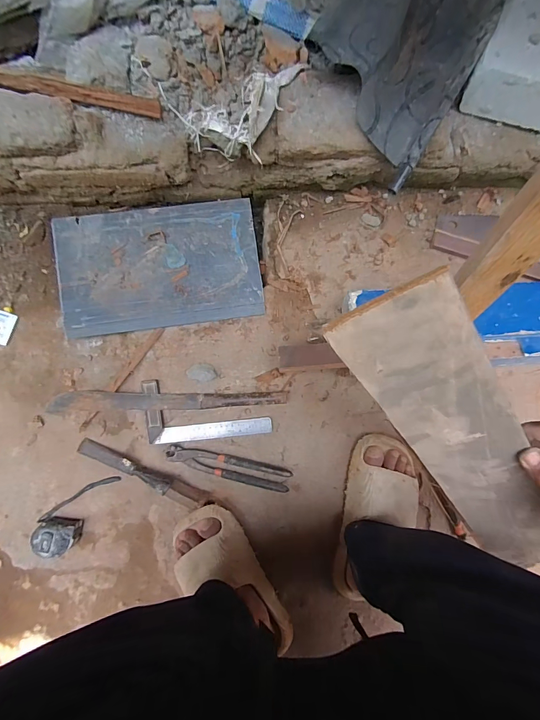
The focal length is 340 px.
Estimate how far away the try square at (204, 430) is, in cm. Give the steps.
Edge pixels: (145, 394), (285, 394)
Real size ≈ 24.8 cm
Apparent size = 285 - 145 = 140 px
Depth = focal length × real size / apparent size = 340 × 24.8 / 140 = 60.2 cm
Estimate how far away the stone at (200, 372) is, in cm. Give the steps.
Edge pixels: (186, 374), (217, 374)
Real size ≈ 5.5 cm
Apparent size = 217 - 186 = 31 px
Depth = focal length × real size / apparent size = 340 × 5.5 / 31 = 60.3 cm
